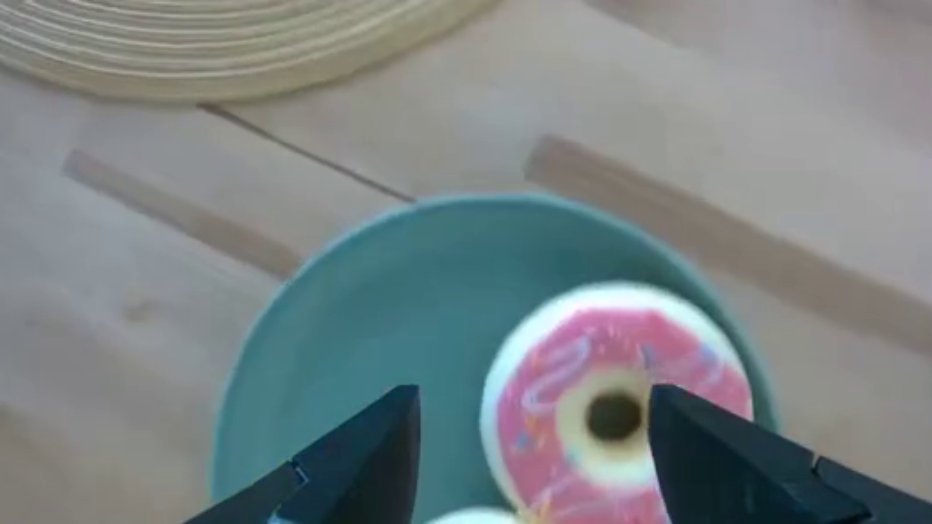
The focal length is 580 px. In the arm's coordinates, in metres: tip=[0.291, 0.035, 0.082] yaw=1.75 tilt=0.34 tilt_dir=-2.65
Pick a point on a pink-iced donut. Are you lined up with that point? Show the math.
Pink-iced donut: at (615, 423)
Spot straight below the gripper: (552, 376)
Offset right in the picture ≈ 0.020 m
Offset up in the picture ≈ -0.017 m
Picture right, in the arm's axes = (cos(yaw), sin(yaw)) = (cos(1.75), sin(1.75)) = (-0.178, 0.984)
Picture up, in the arm's axes = (-sin(yaw), cos(yaw)) = (-0.984, -0.178)
Move = offset right · picture right + offset up · picture up = 0.020 · (-0.178, 0.984) + (-0.017) · (-0.984, -0.178) = (0.013, 0.023) m
New position = tip + move = (0.291, 0.035) + (0.013, 0.023) = (0.304, 0.058) m
Length of the move = √(0.013² + 0.023²) = 0.026 m
Lined up (within 0.02 m)? 0.026 ≥ 0.02, so no
